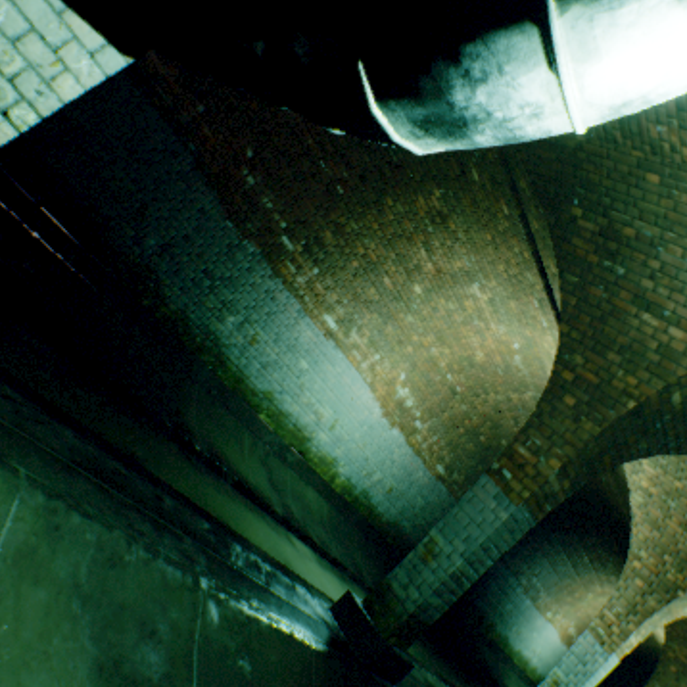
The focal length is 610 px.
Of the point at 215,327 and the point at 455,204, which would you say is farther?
the point at 215,327

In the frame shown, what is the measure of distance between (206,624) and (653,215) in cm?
444

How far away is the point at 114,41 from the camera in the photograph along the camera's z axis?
7.65ft

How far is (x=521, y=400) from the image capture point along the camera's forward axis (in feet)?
38.7

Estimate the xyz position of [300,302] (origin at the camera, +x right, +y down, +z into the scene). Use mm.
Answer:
(-601, -656, 9404)

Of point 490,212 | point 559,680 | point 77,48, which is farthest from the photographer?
point 559,680

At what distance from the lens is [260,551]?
667 cm

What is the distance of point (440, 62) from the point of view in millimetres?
1509

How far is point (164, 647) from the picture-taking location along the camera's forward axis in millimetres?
3203

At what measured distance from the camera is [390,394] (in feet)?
37.0

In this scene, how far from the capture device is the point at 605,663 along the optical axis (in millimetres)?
8697

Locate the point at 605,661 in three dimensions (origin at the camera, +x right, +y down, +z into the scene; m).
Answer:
(3.77, 4.51, 8.66)

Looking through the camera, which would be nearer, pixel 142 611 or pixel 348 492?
pixel 142 611

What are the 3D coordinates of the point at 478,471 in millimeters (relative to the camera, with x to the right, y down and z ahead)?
(3104, 2830, 13738)

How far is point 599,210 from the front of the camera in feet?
17.6

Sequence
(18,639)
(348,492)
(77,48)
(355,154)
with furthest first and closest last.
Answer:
(348,492) → (355,154) → (18,639) → (77,48)

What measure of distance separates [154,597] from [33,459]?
902 mm

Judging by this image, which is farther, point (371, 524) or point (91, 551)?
point (371, 524)

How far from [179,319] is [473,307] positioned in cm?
455

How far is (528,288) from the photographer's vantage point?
8.29m

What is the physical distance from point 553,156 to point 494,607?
15.2 m

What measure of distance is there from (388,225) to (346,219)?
0.63 metres

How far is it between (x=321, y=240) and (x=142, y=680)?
265 inches
